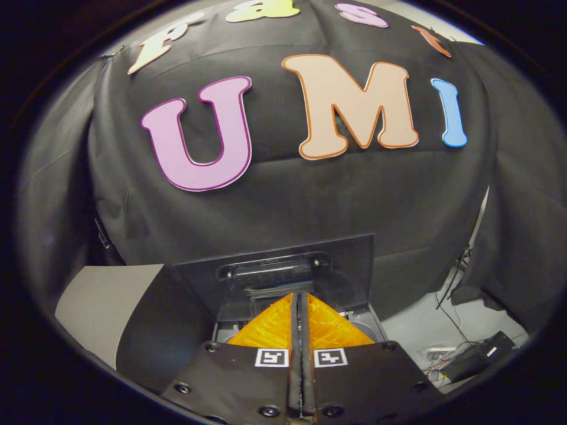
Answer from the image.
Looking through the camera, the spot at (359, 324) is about 31.2 centimeters away.
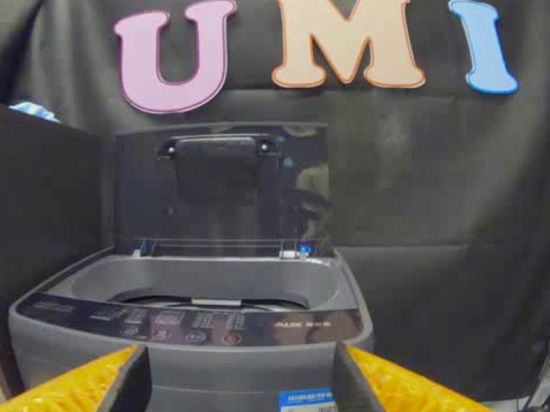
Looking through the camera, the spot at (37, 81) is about 76.0 centimeters away.
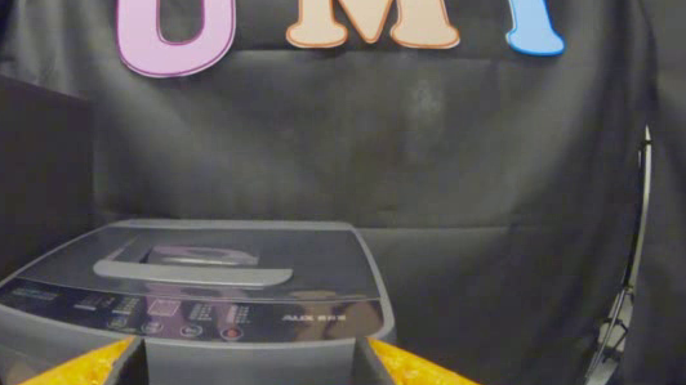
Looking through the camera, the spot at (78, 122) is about 49.6 centimeters away.
